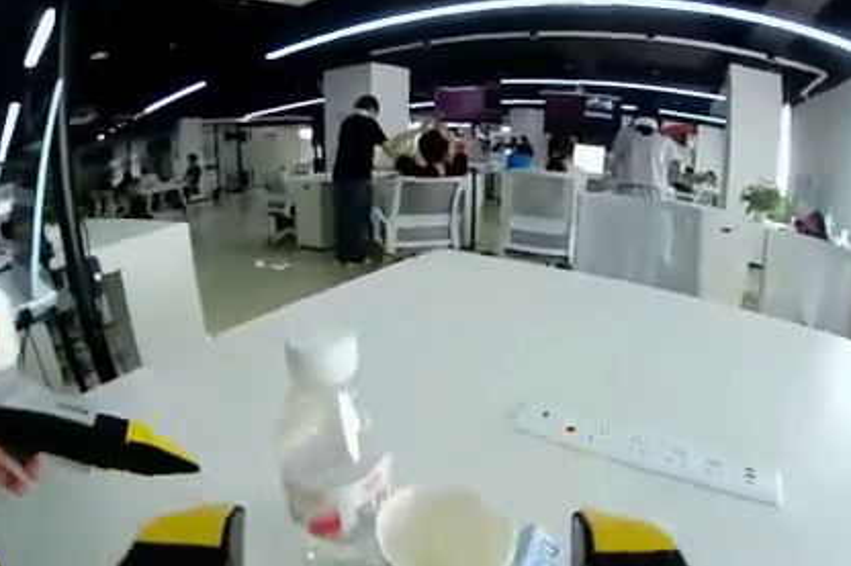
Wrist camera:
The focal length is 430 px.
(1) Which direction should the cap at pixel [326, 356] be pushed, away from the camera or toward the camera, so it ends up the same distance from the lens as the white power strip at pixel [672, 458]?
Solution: away from the camera
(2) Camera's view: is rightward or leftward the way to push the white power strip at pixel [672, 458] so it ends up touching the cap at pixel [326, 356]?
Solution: leftward
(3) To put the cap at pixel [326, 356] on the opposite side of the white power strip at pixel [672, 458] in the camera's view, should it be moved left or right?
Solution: right
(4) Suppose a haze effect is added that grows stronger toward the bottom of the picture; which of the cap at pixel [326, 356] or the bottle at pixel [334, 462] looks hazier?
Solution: the bottle
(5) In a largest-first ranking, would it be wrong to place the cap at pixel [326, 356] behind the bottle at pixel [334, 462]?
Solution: no
